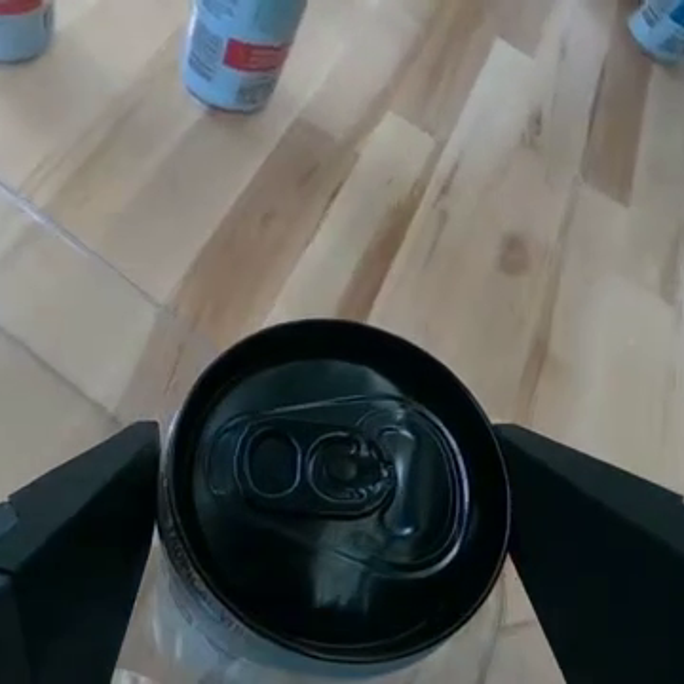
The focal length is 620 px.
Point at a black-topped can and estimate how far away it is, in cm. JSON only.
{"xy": [335, 493], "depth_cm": 9.3}
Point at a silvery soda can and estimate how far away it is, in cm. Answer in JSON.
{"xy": [677, 27], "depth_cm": 45.9}
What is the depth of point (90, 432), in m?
0.24
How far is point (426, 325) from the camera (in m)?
0.31
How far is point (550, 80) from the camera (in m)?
0.42
